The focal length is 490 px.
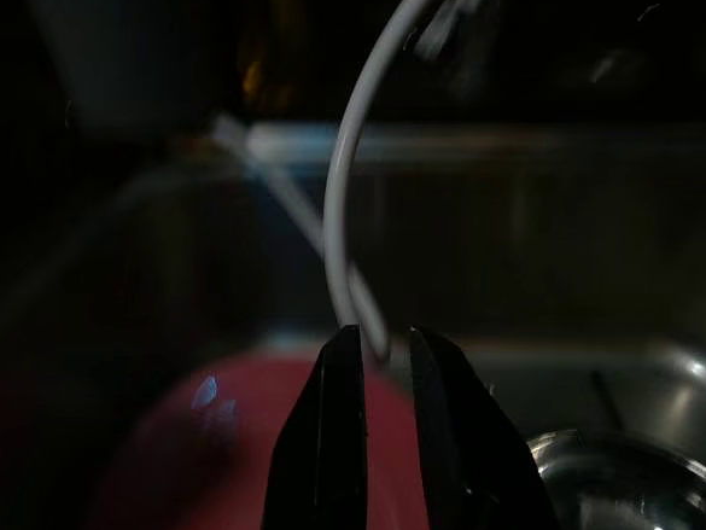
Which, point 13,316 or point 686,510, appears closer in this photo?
point 13,316

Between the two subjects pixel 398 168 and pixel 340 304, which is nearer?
pixel 340 304

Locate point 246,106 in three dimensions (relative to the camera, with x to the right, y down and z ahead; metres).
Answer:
(-0.089, -0.133, 0.406)

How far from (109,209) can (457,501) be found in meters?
0.348

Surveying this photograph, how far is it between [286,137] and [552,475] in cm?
31.7

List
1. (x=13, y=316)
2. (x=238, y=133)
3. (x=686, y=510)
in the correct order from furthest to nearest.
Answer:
1. (x=238, y=133)
2. (x=686, y=510)
3. (x=13, y=316)

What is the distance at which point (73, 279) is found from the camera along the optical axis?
11.86 inches

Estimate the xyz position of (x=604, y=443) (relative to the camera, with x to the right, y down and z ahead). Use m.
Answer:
(0.178, 0.127, 0.347)

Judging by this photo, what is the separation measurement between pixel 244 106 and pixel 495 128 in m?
0.205

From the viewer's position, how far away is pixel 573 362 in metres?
0.440

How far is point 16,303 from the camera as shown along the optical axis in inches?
10.27

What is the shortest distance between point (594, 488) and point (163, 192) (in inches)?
14.68

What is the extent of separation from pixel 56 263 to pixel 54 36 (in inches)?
6.13

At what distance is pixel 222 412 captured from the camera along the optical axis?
374mm

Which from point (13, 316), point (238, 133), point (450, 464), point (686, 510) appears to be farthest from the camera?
point (238, 133)

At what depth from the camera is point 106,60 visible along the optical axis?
0.323 m

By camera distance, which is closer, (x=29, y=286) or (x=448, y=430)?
(x=448, y=430)

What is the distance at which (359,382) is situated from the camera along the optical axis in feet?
0.278

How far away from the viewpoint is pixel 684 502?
31.5cm

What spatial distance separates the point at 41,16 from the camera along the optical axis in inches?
12.51

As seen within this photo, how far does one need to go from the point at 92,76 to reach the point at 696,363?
51.4 centimetres

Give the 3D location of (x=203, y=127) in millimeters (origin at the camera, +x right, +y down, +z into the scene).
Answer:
(-117, -107, 377)

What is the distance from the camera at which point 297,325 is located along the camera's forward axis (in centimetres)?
43.7
